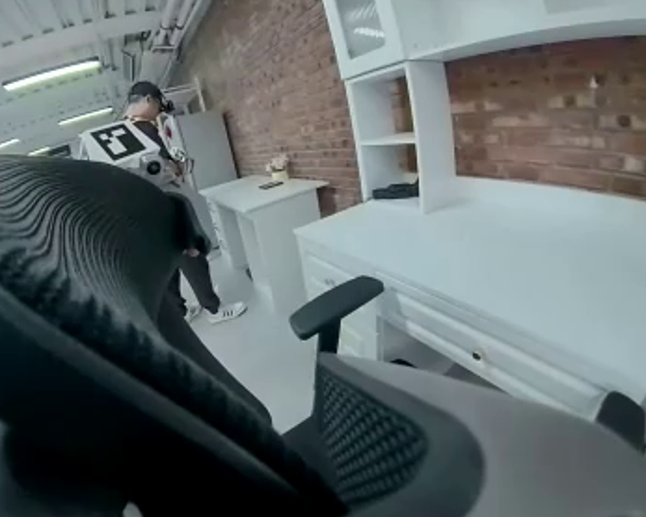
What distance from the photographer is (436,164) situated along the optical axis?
0.957 metres

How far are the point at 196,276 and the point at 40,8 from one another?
2877 millimetres

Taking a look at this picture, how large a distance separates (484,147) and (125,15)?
3.586m

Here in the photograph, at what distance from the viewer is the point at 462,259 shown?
0.706 meters

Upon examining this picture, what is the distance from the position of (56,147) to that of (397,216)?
544.2cm

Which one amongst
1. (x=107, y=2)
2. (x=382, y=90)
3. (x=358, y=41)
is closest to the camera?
(x=358, y=41)

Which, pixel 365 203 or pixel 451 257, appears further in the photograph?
pixel 365 203

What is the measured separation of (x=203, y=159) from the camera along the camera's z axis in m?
2.562

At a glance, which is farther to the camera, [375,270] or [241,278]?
[241,278]

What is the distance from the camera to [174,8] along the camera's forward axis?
5.481ft

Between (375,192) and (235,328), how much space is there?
1.215 m

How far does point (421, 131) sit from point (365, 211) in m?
0.357

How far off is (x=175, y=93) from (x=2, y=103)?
315.0 centimetres

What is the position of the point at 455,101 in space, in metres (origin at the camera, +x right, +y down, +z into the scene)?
(0.535, -0.573, 0.979)

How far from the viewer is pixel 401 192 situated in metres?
1.123

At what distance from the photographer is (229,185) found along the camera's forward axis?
232.2 cm

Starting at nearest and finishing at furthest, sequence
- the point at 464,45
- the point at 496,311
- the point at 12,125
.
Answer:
the point at 496,311 < the point at 464,45 < the point at 12,125

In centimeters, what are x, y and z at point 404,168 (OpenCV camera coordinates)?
(38.1, -39.6, 125.5)

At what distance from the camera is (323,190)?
1.879 metres

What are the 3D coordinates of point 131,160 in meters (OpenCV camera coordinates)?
(-0.216, -0.111, 0.257)

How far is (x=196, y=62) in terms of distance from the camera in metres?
2.626

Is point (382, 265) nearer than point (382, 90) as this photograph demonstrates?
Yes

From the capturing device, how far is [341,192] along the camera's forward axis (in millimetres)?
1745
